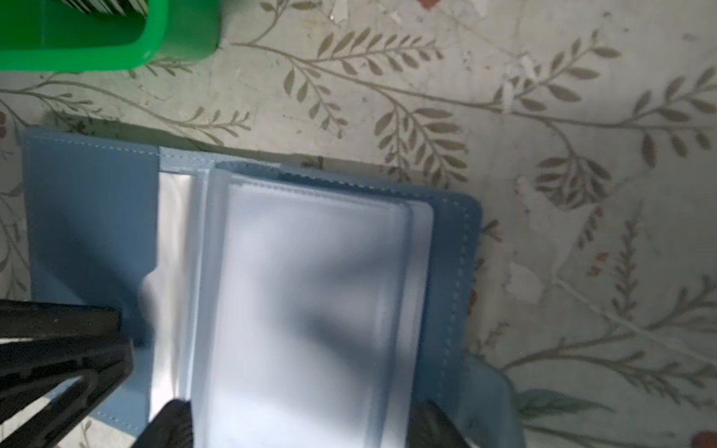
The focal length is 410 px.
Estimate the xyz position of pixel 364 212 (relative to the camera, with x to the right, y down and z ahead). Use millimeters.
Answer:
(1, -3, 120)

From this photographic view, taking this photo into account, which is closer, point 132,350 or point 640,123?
point 640,123

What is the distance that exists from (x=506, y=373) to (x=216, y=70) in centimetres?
12.2

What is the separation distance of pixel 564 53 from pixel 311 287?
0.090 metres

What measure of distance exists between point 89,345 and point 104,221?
0.041m

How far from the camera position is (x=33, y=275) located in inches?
5.93

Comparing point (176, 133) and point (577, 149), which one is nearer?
point (577, 149)

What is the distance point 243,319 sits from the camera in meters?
0.132

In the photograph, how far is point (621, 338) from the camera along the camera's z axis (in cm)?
11.7

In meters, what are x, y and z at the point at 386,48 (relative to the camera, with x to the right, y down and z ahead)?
(0.007, -0.047, 0.117)

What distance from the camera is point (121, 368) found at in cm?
13.1

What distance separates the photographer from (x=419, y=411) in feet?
0.322

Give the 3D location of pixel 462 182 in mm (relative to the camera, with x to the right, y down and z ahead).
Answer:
(28, -11, 119)

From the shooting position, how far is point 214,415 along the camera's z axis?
0.458 feet

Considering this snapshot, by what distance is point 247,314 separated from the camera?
132 millimetres

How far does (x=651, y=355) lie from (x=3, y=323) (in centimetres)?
18.2

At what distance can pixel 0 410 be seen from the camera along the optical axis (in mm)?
125

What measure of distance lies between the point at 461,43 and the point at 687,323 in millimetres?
85

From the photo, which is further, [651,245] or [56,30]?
[56,30]

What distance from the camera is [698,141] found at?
107mm
